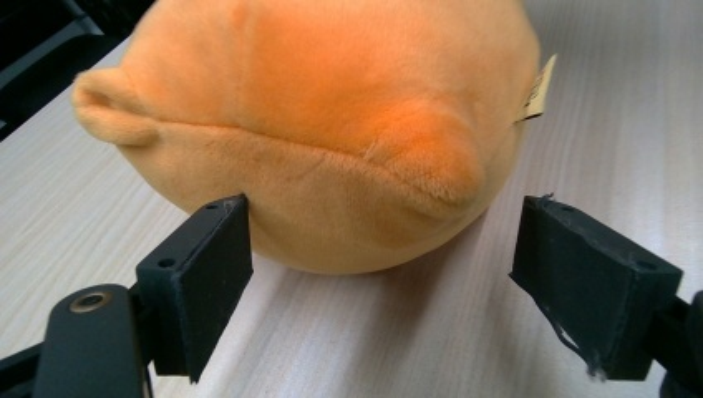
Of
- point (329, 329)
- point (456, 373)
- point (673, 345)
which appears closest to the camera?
point (673, 345)

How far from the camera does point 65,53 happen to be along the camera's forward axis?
3.765 ft

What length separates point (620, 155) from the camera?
0.138m

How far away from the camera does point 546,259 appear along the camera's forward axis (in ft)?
0.272

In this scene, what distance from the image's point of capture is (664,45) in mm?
164

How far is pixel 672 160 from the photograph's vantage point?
0.429 feet

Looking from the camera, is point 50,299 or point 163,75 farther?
point 50,299

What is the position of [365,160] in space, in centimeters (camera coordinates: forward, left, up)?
(8.6, -0.3, 0.9)

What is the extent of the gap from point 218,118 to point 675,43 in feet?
0.663

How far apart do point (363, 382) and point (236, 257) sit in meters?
0.064

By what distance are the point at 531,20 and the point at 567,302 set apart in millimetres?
189

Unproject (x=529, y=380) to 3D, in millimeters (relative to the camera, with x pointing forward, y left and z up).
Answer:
(104, -52, -53)

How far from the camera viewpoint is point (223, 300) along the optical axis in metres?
0.077

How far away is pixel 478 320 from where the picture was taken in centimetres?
11.8

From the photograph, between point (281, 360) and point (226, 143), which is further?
point (281, 360)

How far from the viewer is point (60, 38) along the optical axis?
119.3 cm

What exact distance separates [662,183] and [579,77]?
0.219 feet
